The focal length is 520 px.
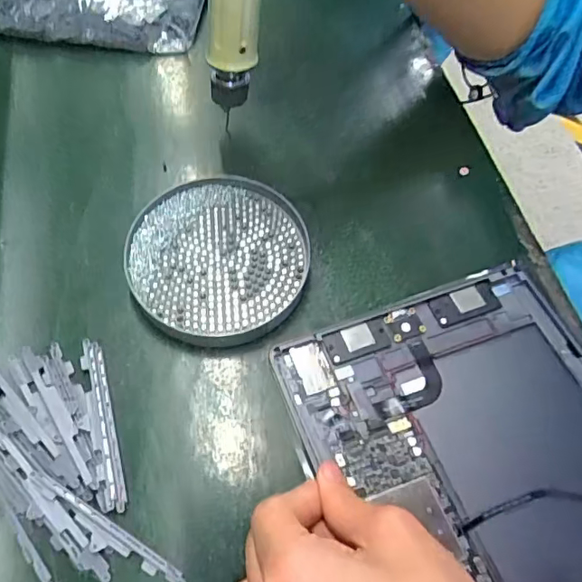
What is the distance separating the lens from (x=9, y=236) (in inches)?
13.08

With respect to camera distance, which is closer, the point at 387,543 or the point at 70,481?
the point at 387,543

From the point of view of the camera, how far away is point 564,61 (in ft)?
1.18

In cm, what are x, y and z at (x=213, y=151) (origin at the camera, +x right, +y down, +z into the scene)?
(-6.1, -10.6, 38.5)

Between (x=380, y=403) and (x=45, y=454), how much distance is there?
0.18 metres

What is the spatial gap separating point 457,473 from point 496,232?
15.8 centimetres

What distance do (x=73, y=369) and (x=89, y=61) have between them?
0.27m

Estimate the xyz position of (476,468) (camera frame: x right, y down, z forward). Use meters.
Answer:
(0.092, 0.090, 0.292)

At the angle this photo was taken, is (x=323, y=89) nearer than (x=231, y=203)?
No

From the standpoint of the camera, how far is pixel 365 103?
42.6cm

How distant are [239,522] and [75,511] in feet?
0.27

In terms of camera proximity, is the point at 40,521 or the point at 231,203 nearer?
the point at 40,521

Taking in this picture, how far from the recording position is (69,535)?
0.26 m

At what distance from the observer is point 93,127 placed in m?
0.40

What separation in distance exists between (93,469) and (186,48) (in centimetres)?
34.4

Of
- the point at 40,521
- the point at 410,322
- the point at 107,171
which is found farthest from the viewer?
the point at 107,171

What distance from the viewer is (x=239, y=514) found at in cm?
26.9

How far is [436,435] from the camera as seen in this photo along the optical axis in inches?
11.74

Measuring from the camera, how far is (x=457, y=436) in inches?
11.79

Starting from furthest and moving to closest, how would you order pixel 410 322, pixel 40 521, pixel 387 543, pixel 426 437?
pixel 410 322, pixel 426 437, pixel 40 521, pixel 387 543

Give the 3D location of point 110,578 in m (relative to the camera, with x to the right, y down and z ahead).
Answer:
(-0.089, 0.138, 0.251)

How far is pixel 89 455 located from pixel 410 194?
0.878 feet

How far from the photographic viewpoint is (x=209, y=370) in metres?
0.30
